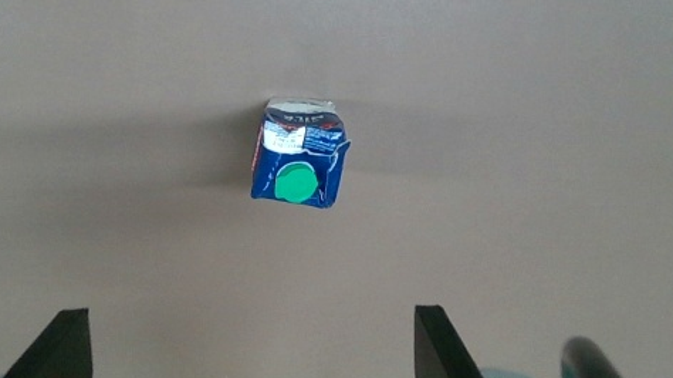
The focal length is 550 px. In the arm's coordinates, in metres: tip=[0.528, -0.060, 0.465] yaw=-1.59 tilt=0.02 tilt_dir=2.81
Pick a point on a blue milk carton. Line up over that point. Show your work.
Blue milk carton: pixel (303, 141)
Where the gripper would land: (273, 148)
Offset right in the image ~ 0.023 m
Offset up in the image ~ 0.005 m
Image right, in the arm's axes = (cos(yaw), sin(yaw)) = (cos(-1.59), sin(-1.59)) = (-0.019, -1.000)
Image up, in the arm's axes = (-sin(yaw), cos(yaw)) = (1.000, -0.019)
Move = offset right * image right + offset up * image up = 0.023 * (-0.019, -1.000) + 0.005 * (1.000, -0.019) = (0.005, -0.023) m
Target = tip + move = (0.528, -0.060) + (0.005, -0.023) = (0.533, -0.083) m
Distance to move = sqrt(0.005**2 + (-0.023)**2) = 0.024 m
Already lined up (within 0.02 m)? 0.024 >= 0.02, so no
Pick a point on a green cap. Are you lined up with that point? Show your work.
Green cap: pixel (296, 178)
Where the gripper would land: (273, 148)
Offset right in the image ~ 0.016 m
Offset up in the image ~ -0.024 m
Image right, in the arm's axes = (cos(yaw), sin(yaw)) = (cos(-1.59), sin(-1.59)) = (-0.019, -1.000)
Image up, in the arm's axes = (-sin(yaw), cos(yaw)) = (1.000, -0.019)
Move = offset right * image right + offset up * image up = 0.016 * (-0.019, -1.000) + (-0.024) * (1.000, -0.019) = (-0.024, -0.016) m
Target = tip + move = (0.528, -0.060) + (-0.024, -0.016) = (0.504, -0.076) m
Distance to move = sqrt((-0.024)**2 + (-0.016)**2) = 0.029 m
Lined up (within 0.02 m)? 0.029 >= 0.02, so no
